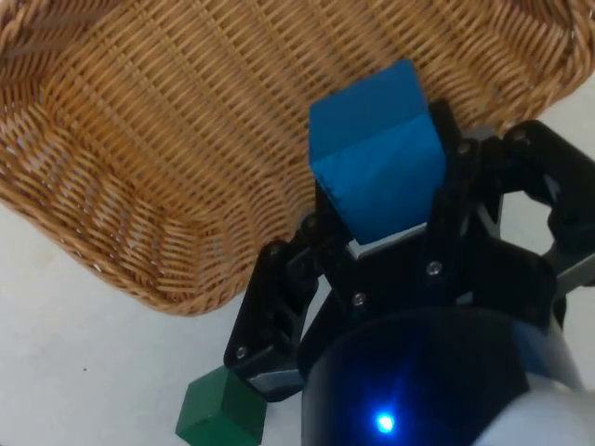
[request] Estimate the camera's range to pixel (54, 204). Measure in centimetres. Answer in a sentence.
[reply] Pixel (54, 204) has a depth from the camera of 32.7 centimetres.
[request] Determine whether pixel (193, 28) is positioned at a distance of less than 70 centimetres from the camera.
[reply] Yes.
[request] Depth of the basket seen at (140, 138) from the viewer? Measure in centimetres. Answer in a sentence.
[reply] Along the camera's viewing axis, the basket seen at (140, 138) is 34.2 centimetres out.
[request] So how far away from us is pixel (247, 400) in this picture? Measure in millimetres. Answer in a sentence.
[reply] Seen from the camera, pixel (247, 400) lies at a depth of 460 millimetres.
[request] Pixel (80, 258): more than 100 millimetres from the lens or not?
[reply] Yes.
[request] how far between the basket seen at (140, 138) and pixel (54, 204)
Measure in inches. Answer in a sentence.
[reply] The basket seen at (140, 138) and pixel (54, 204) sit about 2.5 inches from each other.
